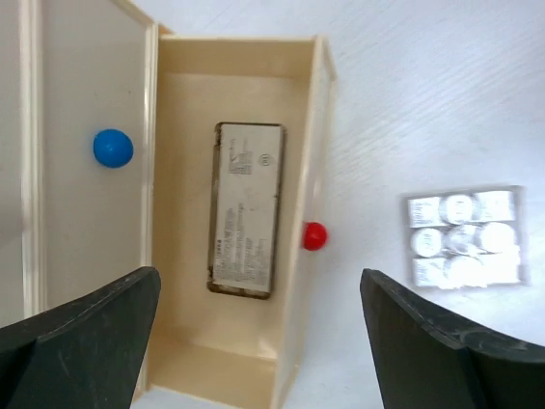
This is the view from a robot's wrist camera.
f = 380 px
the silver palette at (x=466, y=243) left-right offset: Right: 13.4 cm
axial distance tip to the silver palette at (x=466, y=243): 7.3 cm
